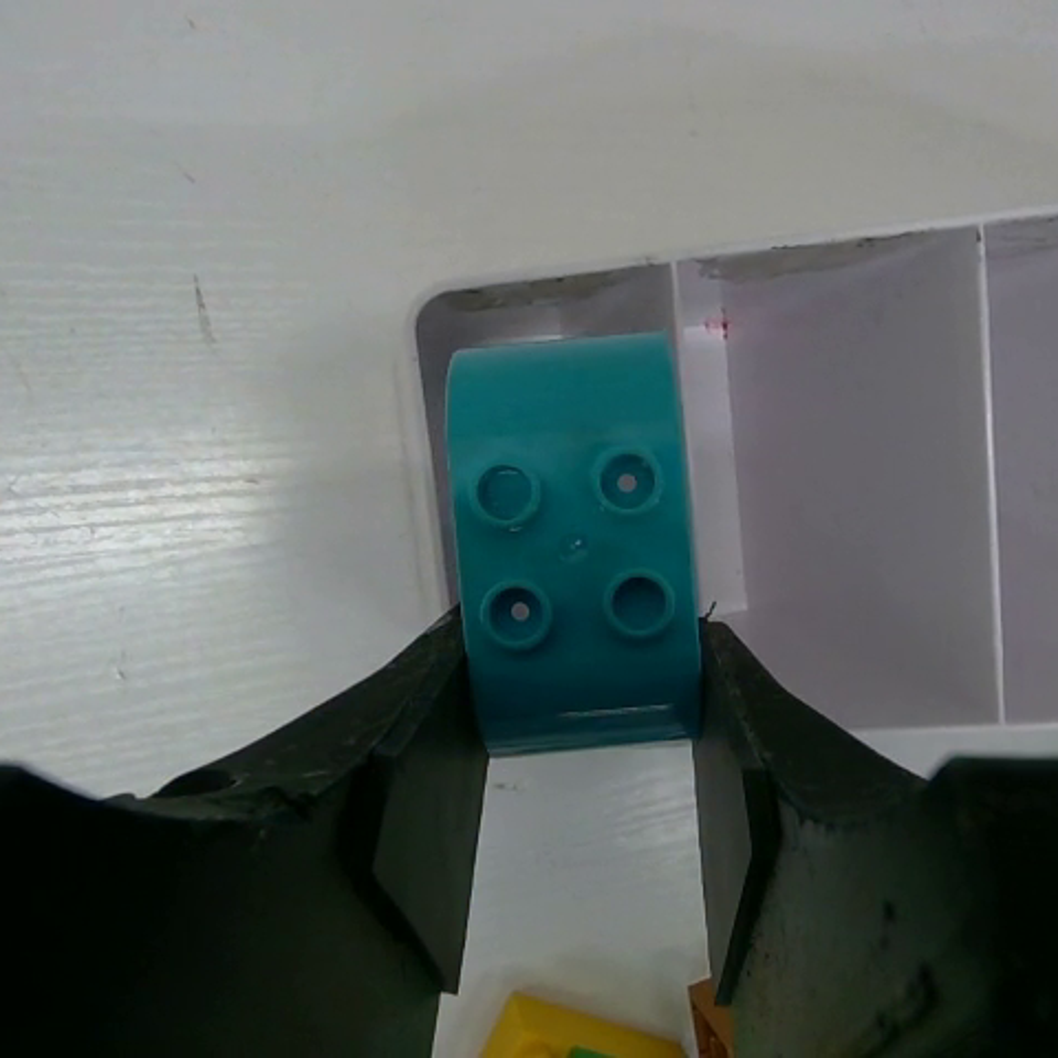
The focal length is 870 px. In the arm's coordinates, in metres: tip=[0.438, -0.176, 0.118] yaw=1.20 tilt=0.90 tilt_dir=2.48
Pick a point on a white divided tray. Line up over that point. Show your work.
White divided tray: at (900, 556)
Spot straight below the gripper: (593, 633)
Error right in the image: about 0.072 m
Error up in the image: about 0.012 m
Image right, in the arm's axes = (cos(yaw), sin(yaw)) = (cos(1.20), sin(1.20)) = (0.362, 0.932)
Image up, in the arm's axes = (-sin(yaw), cos(yaw)) = (-0.932, 0.362)
Move = error right * image right + error up * image up = 0.072 * (0.362, 0.932) + 0.012 * (-0.932, 0.362) = (0.015, 0.071) m
Target = tip + move = (0.438, -0.176) + (0.015, 0.071) = (0.453, -0.105) m
Distance to move = sqrt(0.015^2 + 0.071^2) = 0.073 m
Lined up before moving (within 0.02 m)? 0.073 >= 0.02, so no
